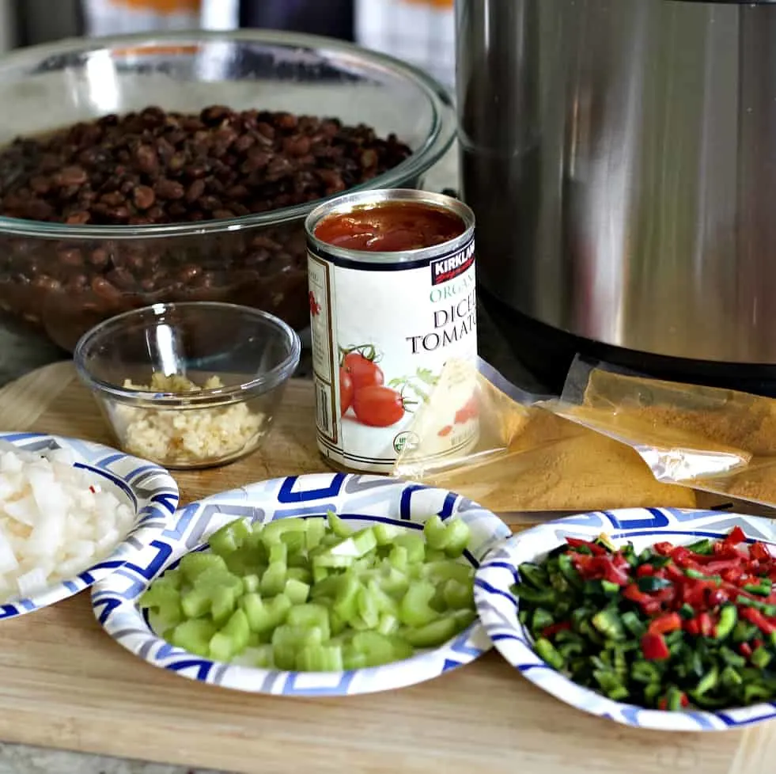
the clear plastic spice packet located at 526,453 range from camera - 810 mm
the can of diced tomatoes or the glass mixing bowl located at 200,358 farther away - the glass mixing bowl
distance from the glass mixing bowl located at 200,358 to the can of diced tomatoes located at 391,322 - 151 mm
